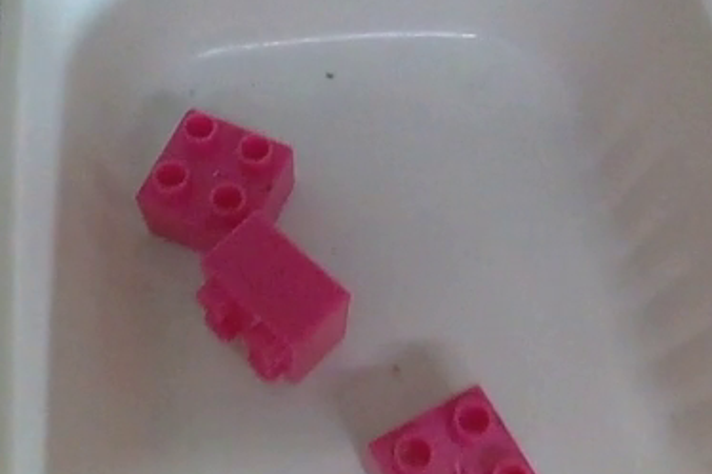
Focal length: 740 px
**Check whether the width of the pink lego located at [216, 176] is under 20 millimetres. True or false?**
False.

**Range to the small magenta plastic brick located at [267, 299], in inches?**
Close to 6.7 inches.

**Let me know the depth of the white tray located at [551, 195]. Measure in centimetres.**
Its depth is about 22.0 centimetres.

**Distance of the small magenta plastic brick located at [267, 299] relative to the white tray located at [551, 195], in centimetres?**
They're about 9.7 centimetres apart.

